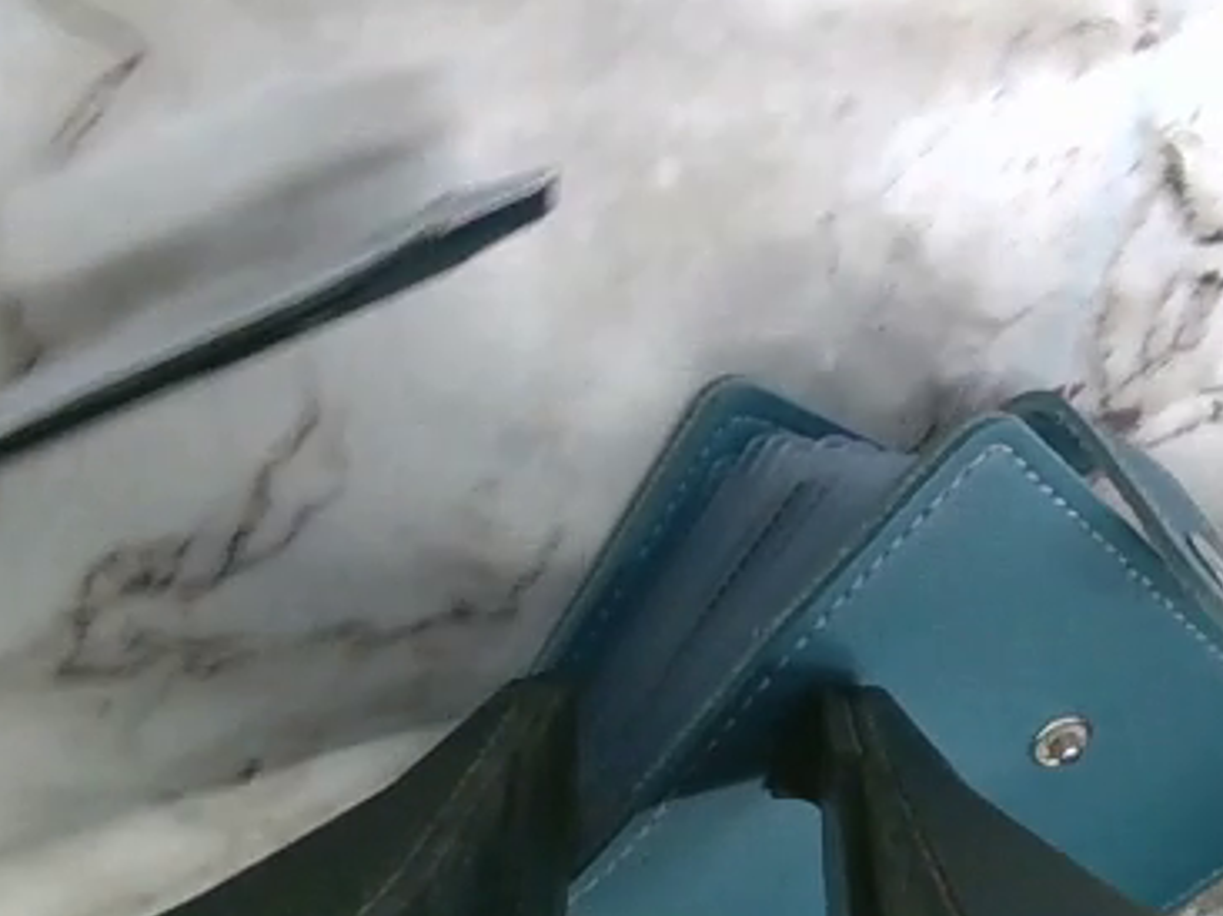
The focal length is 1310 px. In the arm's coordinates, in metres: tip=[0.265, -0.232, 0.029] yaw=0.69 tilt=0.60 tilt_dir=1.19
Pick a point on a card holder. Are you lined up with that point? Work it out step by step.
Card holder: at (1074, 646)
Where the gripper would land if lowered vertically: (696, 713)
Gap right in the picture ≈ 0.042 m
Gap up in the picture ≈ 0.003 m
Picture right, in the arm's axes = (cos(yaw), sin(yaw)) = (cos(0.69), sin(0.69)) = (0.771, 0.637)
Picture up, in the arm's axes = (-sin(yaw), cos(yaw)) = (-0.637, 0.771)
Move = gap right · picture right + gap up · picture up = 0.042 · (0.771, 0.637) + 0.003 · (-0.637, 0.771) = (0.030, 0.029) m
Target = tip + move = (0.265, -0.232) + (0.030, 0.029) = (0.295, -0.203) m
Distance to move = √(0.030² + 0.029²) = 0.042 m
Lined up (within 0.02 m)? 0.042 ≥ 0.02, so no
